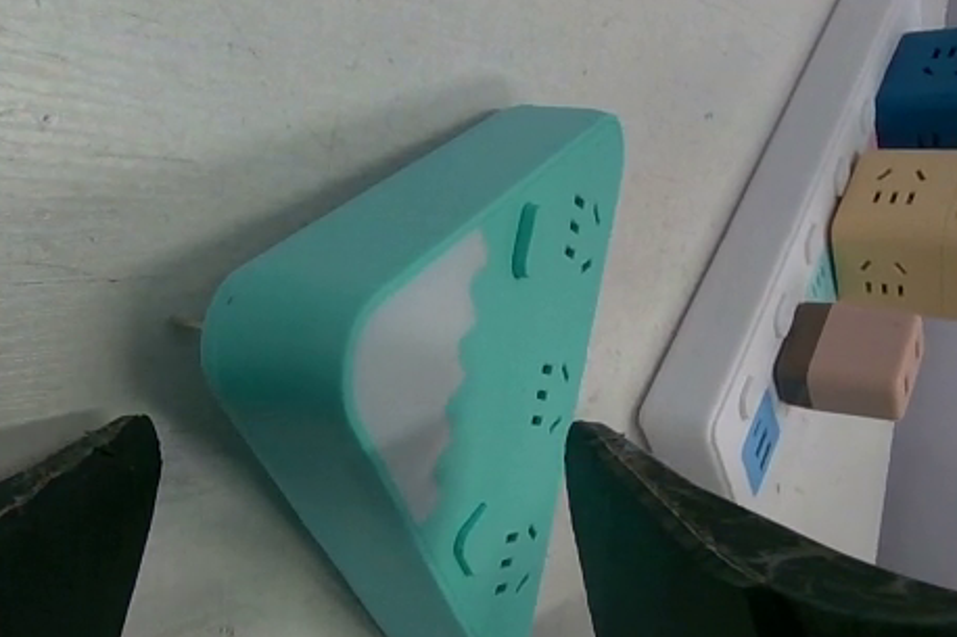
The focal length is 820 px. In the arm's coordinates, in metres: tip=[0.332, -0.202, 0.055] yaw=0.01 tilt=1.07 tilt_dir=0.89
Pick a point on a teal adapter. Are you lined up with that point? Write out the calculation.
Teal adapter: pixel (395, 354)
Where the gripper would land if it went straight down: (358, 438)
Error right in the image ≈ -0.002 m
Error up in the image ≈ 0.017 m
Image right, in the arm's axes = (cos(yaw), sin(yaw)) = (cos(0.01), sin(0.01)) = (1.000, 0.010)
Image up, in the arm's axes = (-sin(yaw), cos(yaw)) = (-0.010, 1.000)
Move = error right · image right + error up · image up = -0.002 · (1.000, 0.010) + 0.017 · (-0.010, 1.000) = (-0.002, 0.017) m
Goal = tip + move = (0.332, -0.202) + (-0.002, 0.017) = (0.330, -0.185) m
Distance to move = √((-0.002)² + 0.017²) = 0.017 m
Lined up (within 0.02 m)? 0.017 < 0.02, so yes
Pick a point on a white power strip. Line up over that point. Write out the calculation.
White power strip: pixel (717, 422)
Where the gripper would land if it went straight down: (358, 438)
Error right in the image ≈ 0.192 m
Error up in the image ≈ -0.032 m
Image right, in the arm's axes = (cos(yaw), sin(yaw)) = (cos(0.01), sin(0.01)) = (1.000, 0.010)
Image up, in the arm's axes = (-sin(yaw), cos(yaw)) = (-0.010, 1.000)
Move = error right · image right + error up · image up = 0.192 · (1.000, 0.010) + (-0.032) · (-0.010, 1.000) = (0.192, -0.030) m
Goal = tip + move = (0.332, -0.202) + (0.192, -0.030) = (0.524, -0.232) m
Distance to move = √(0.192² + (-0.030)²) = 0.194 m
Lined up already (within 0.02 m)? 0.194 ≥ 0.02, so no
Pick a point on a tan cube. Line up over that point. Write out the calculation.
Tan cube: pixel (920, 224)
Where the gripper would land if it went straight down: (358, 438)
Error right in the image ≈ 0.299 m
Error up in the image ≈ 0.040 m
Image right, in the arm's axes = (cos(yaw), sin(yaw)) = (cos(0.01), sin(0.01)) = (1.000, 0.010)
Image up, in the arm's axes = (-sin(yaw), cos(yaw)) = (-0.010, 1.000)
Move = error right · image right + error up · image up = 0.299 · (1.000, 0.010) + 0.040 · (-0.010, 1.000) = (0.299, 0.043) m
Goal = tip + move = (0.332, -0.202) + (0.299, 0.043) = (0.631, -0.159) m
Distance to move = √(0.299² + 0.043²) = 0.302 m
Lined up already (within 0.02 m)? 0.302 ≥ 0.02, so no
